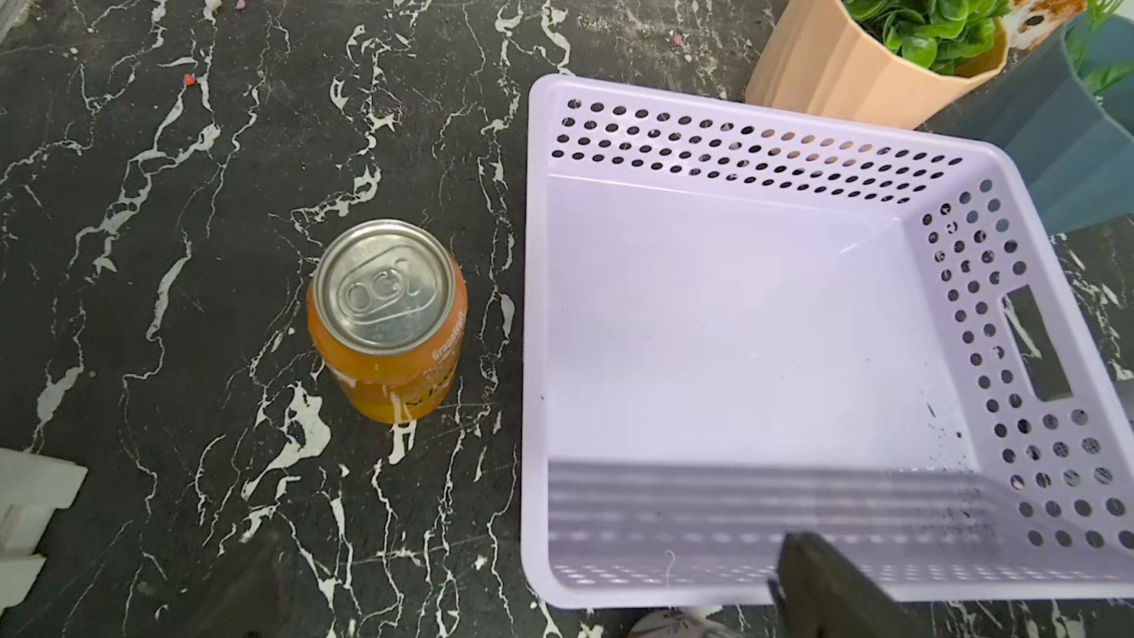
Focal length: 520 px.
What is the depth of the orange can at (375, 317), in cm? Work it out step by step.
Physical size ≈ 6.0 cm
Opposite edges: (308, 300), (461, 339)
Size in pixels = sqrt((461 - 308)^2 + (339 - 300)^2) = 158 px
Distance from the camera = focal length * physical size / size in pixels = 520 * 6.0 / 158 = 19.7 cm
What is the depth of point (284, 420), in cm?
28.0
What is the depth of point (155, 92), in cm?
34.4
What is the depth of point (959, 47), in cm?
32.6
